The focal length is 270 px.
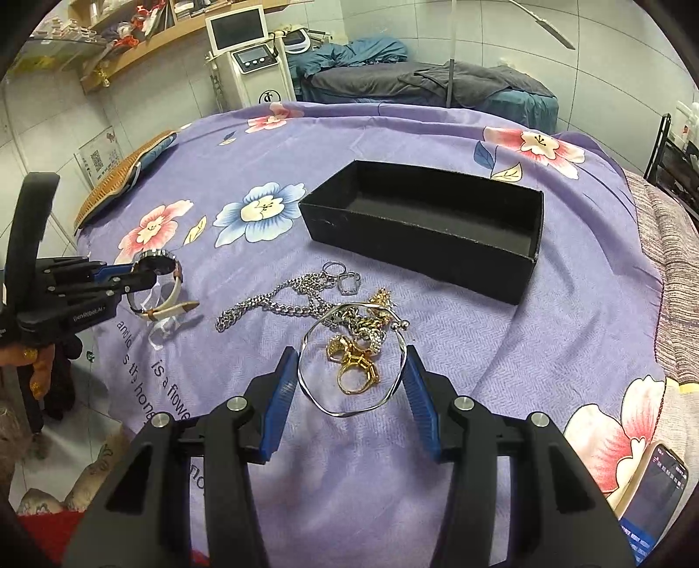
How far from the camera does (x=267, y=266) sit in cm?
24.6

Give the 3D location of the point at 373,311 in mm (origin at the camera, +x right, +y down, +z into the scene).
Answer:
(18, 20, 185)

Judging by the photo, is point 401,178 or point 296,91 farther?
point 296,91

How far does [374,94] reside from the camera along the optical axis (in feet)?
3.190

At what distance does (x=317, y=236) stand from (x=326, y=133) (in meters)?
0.336

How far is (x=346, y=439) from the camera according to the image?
0.127 m

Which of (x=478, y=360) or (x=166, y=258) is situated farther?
(x=166, y=258)

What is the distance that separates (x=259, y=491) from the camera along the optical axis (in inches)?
4.34

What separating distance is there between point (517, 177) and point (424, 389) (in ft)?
0.996

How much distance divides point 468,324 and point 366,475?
0.111 metres

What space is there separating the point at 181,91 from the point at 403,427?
215.1cm

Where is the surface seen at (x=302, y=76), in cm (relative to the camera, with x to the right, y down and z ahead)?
(-31.1, -142.0, 142.9)

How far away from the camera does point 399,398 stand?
0.139 metres

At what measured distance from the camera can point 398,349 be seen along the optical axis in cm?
16.3

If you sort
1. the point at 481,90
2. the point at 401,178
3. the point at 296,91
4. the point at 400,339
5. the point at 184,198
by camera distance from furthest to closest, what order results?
1. the point at 296,91
2. the point at 481,90
3. the point at 184,198
4. the point at 401,178
5. the point at 400,339

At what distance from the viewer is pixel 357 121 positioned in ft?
1.504

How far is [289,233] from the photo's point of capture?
0.277 meters
